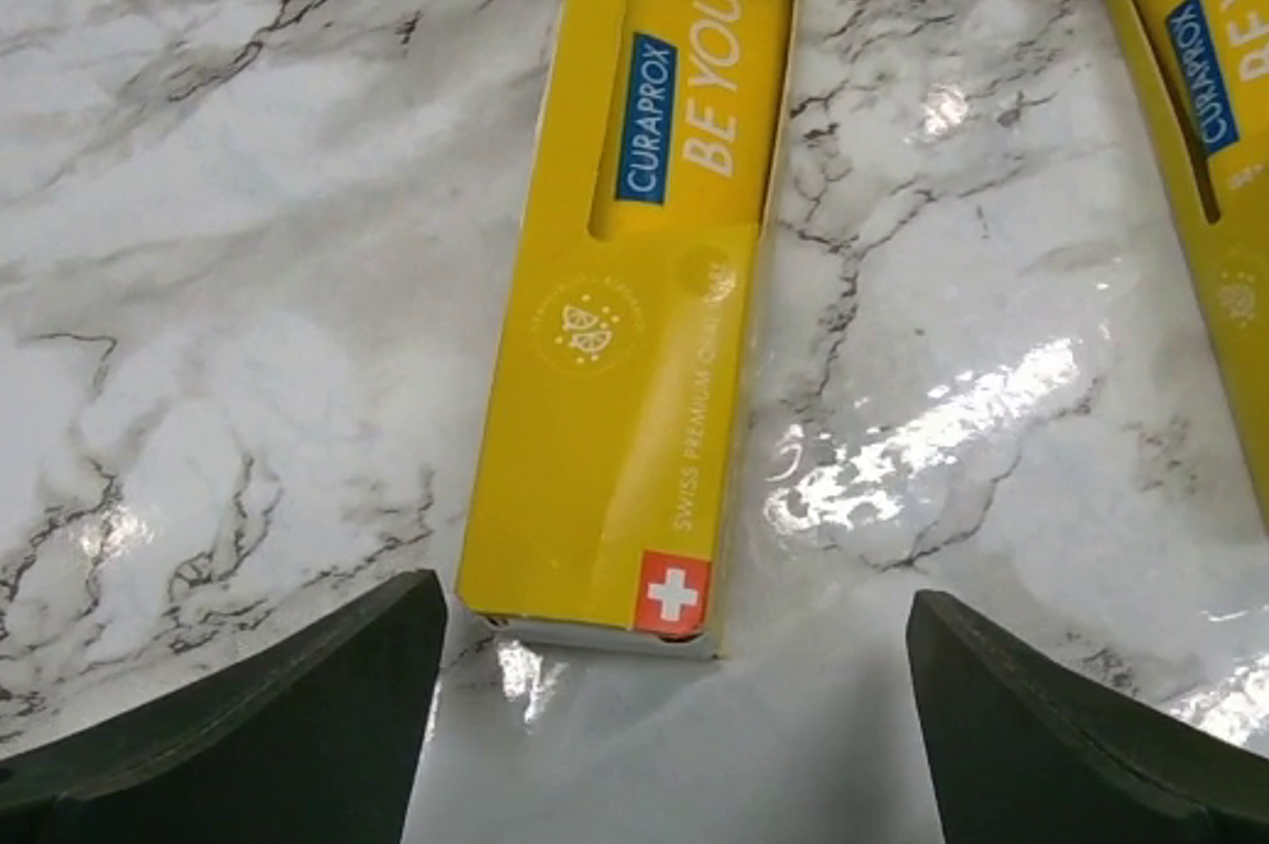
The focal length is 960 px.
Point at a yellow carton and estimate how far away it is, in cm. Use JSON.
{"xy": [614, 413], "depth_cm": 13.5}
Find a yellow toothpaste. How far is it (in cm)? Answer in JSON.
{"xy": [1243, 6], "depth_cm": 16.5}
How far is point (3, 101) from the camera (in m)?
0.186
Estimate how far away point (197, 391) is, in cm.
17.2
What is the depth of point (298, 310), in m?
0.176
